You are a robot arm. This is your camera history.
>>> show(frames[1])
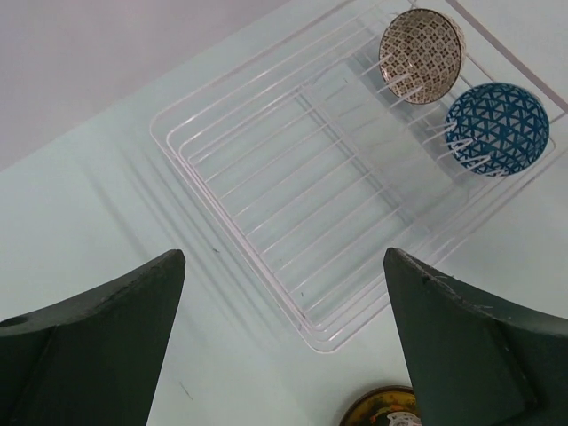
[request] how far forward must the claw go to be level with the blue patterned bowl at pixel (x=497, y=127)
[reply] 25.6 cm
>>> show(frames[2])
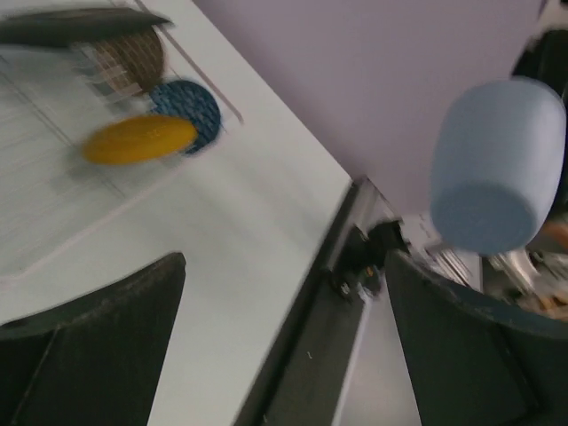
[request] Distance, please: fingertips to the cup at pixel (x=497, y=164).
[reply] 11.9 cm
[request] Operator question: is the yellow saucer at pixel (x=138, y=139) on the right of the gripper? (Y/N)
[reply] N
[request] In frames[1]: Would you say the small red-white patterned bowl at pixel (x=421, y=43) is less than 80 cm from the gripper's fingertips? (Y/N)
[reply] Y
